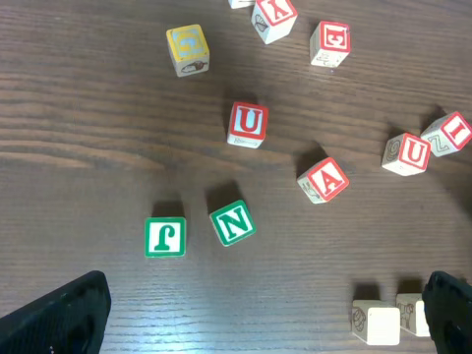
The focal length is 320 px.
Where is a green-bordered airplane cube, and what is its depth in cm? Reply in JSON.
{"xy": [166, 230], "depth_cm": 24.9}
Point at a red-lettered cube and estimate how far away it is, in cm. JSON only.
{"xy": [406, 152], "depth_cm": 29.9}
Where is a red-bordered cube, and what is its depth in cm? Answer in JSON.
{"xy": [249, 114], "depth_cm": 27.5}
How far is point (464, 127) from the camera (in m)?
0.314
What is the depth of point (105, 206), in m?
0.272
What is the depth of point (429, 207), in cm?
33.1
